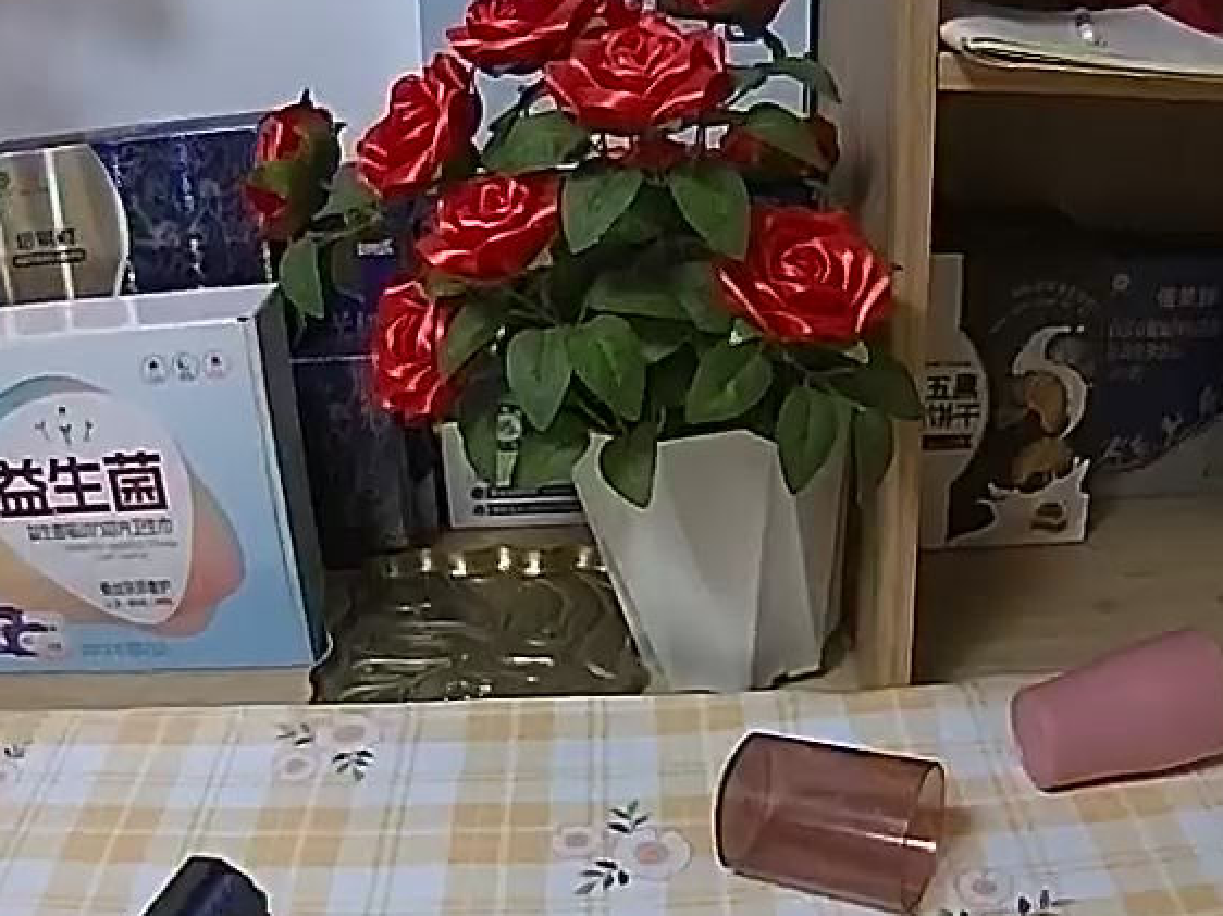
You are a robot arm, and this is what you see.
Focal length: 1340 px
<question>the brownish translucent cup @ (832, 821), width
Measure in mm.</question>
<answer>70 millimeters</answer>
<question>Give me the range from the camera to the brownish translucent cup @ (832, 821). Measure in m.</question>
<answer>0.582 meters</answer>
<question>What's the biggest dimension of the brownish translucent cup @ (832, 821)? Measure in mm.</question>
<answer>100 millimeters</answer>
